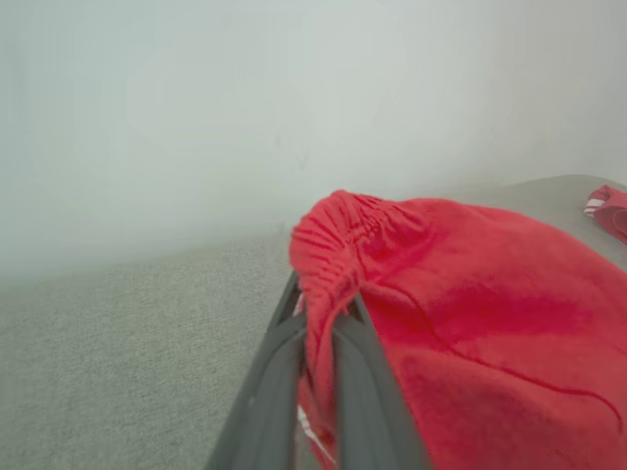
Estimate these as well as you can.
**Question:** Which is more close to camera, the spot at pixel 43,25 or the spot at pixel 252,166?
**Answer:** the spot at pixel 43,25

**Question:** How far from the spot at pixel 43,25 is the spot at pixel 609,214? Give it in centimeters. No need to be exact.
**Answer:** 57 cm

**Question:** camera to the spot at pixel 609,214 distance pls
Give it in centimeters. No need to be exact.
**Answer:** 37 cm

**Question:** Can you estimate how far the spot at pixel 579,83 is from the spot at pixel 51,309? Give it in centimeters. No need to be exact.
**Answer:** 81 cm

